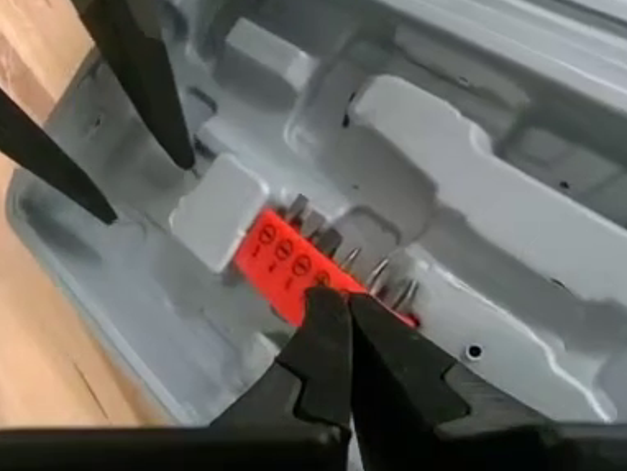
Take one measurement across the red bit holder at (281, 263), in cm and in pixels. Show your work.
Actual size: about 1.8 cm
Edges: (270, 302), (316, 248)
Size in the image = sqrt((316 - 270)^2 + (302 - 248)^2) = 71 px
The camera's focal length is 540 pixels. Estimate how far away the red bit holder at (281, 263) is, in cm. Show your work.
Distance = focal length * actual size / size in the image = 540 * 1.8 / 71 = 13.7 cm
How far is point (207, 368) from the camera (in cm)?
15.3
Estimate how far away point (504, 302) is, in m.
0.124
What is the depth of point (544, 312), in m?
0.119
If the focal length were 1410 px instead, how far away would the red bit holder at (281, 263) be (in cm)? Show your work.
Distance = focal length * actual size / size in the image = 1410 * 1.8 / 71 = 35.7 cm
